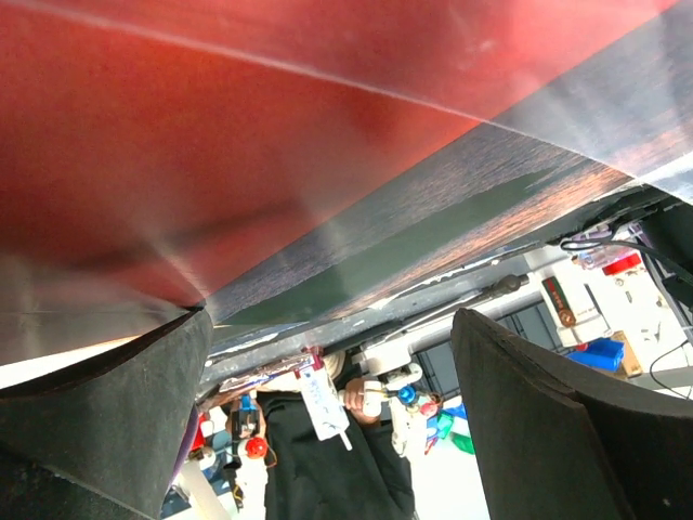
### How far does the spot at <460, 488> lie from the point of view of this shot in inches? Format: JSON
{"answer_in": 101}

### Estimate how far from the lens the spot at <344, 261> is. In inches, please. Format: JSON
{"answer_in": 6}

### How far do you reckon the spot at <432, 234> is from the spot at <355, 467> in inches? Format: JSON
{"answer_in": 41}

